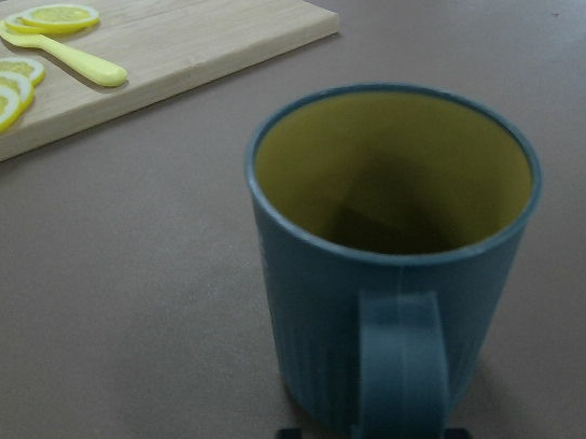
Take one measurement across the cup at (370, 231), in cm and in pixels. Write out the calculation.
True size ≈ 11.6 cm
Endpoints: (305, 409), (424, 89)
Size in the image = √((424 − 305)² + (409 − 89)²) = 341 px
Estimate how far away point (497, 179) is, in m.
0.158
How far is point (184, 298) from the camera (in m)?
0.220
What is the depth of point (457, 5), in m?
0.511
